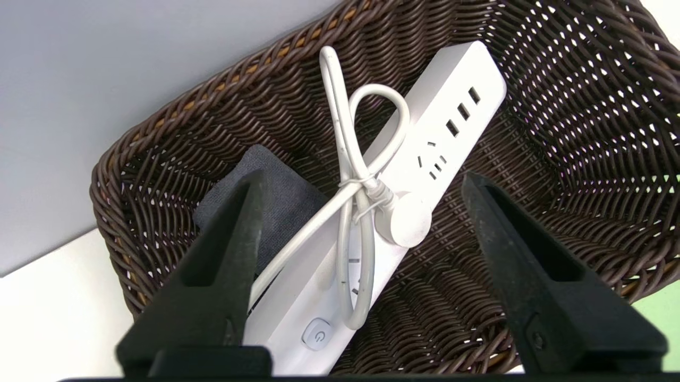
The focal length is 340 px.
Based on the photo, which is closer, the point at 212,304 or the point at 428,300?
the point at 212,304

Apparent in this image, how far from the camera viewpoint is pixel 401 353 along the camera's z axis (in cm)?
18.8

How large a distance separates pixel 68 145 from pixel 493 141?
28.6 cm

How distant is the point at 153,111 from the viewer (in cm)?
20.6

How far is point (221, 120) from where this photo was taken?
0.21 meters

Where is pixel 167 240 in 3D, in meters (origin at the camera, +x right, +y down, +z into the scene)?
(-0.105, 0.028, 0.208)

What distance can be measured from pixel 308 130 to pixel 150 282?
145mm

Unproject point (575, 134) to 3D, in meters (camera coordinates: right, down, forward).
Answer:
(0.155, -0.039, 0.223)

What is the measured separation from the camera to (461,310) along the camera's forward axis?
192 mm

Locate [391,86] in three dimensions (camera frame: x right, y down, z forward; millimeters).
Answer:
(39, -79, 254)

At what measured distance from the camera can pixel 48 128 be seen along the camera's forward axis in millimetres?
181

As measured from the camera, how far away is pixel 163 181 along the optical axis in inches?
8.53

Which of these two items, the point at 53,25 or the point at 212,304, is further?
the point at 53,25

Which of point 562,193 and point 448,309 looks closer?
point 448,309

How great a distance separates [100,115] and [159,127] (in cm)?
3.1

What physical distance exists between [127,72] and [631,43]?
255 millimetres

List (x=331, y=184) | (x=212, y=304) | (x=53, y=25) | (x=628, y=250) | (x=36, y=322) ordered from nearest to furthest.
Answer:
(x=212, y=304), (x=53, y=25), (x=628, y=250), (x=331, y=184), (x=36, y=322)

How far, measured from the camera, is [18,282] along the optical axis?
31.5 cm

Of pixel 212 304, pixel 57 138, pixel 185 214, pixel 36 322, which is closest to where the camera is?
pixel 212 304

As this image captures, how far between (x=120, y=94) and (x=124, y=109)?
13mm

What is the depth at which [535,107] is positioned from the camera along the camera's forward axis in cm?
24.5

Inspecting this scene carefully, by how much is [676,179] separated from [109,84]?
11.59 inches

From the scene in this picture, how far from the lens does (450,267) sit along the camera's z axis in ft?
0.79
